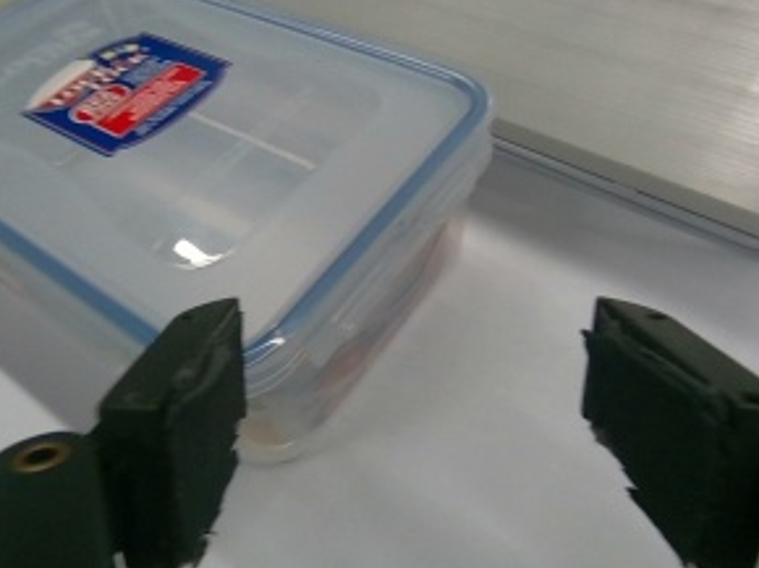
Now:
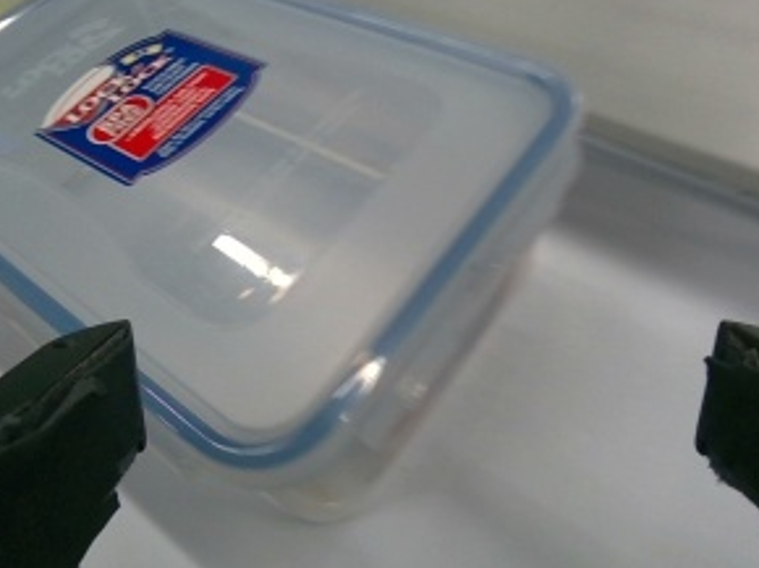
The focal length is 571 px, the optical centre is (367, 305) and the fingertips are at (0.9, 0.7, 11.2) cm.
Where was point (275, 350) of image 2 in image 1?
[231, 291]
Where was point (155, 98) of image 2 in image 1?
[132, 87]
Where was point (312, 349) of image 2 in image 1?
[262, 289]
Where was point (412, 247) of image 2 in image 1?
[346, 213]
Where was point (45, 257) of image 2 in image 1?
[31, 215]
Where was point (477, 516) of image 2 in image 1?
[408, 459]
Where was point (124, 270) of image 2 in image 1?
[104, 226]
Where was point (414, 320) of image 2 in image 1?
[348, 266]
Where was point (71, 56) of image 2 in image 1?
[54, 51]
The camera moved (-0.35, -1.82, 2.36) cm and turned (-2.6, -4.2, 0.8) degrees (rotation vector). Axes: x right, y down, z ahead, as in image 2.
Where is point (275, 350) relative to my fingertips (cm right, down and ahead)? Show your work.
Match in image 1: (231, 291)
Lens distortion: small
With the camera's turn undone = (231, 291) rotated by (2.6, 4.2, -0.8) degrees = (274, 267)
Shift in y = 267 - 350 = -83 px
Pixels from centre = 267 - 305 = -38 px
Depth = (focal length · move down - pixels from centre · move ahead) / shift = (571 · (-1.82) - (-38) · 2.36) / (-83) = (-1039.22 - (-89.68)) / (-83) = -949.54 / (-83) = 11.4 cm
Right of the camera = (x - centre x) · depth / focal length = (275 - 367) · 11.4 / 571 = -1.8 cm
Down from the camera = (y - centre y) · depth / focal length = (350 - 305) · 11.4 / 571 = 0.9 cm
Offset = (right, down, depth) - fingertips = (-1.8, 0.9, 11.4) - (0.9, 0.7, 11.2) = (-2.7, 0.2, 0.2) cm
Between the fingers? maybe
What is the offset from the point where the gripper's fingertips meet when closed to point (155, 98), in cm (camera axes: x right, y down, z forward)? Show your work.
Match in image 1: (132, 87)
Lens distortion: small
With the camera's turn undone = (132, 87) rotated by (2.6, 4.2, -0.8) degrees = (173, 66)
Shift in y = 66 - 98 = -32 px
Pixels from centre = 66 - 305 = -239 px
Depth = (focal length · move down - pixels from centre · move ahead) / shift = (571 · (-1.82) - (-239) · 2.36) / (-32) = (-1039.22 - (-564.04)) / (-32) = -475.18 / (-32) = 14.8 cm
Right of the camera = (x - centre x) · depth / focal length = (155 - 367) · 14.8 / 571 = -5.5 cm
Down from the camera = (y - centre y) · depth / focal length = (98 - 305) · 14.8 / 571 = -5.4 cm
Offset = (right, down, depth) - fingertips = (-5.5, -5.4, 14.8) - (0.9, 0.7, 11.2) = (-6.4, -6.1, 3.6) cm
Between the fingers? no
